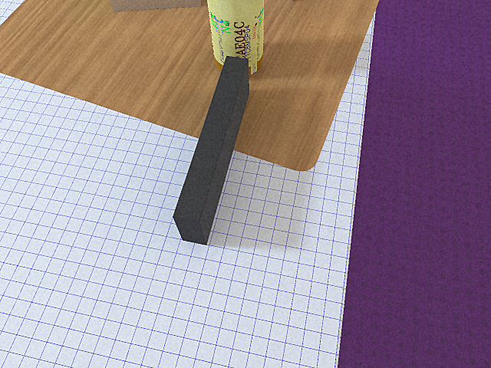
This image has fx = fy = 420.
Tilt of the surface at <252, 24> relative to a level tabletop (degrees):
90°
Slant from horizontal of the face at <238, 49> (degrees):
90°
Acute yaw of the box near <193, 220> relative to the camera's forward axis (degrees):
15°
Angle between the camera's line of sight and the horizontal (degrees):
61°
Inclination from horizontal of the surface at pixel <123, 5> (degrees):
90°
